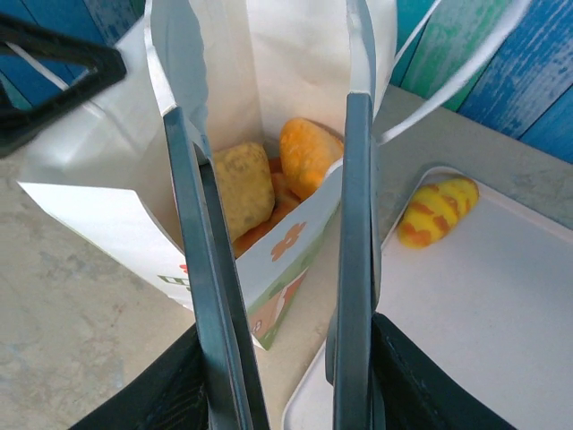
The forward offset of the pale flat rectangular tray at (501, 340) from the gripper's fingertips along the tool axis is 205 mm.
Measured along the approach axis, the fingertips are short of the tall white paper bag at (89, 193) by 69 mm.
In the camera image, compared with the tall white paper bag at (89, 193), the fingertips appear lower.
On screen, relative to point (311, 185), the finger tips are lower.
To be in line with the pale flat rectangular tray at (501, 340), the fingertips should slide 231 mm right.
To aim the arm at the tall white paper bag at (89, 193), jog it 89 mm left and 10 mm up.
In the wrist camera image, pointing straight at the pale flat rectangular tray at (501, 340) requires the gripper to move down.
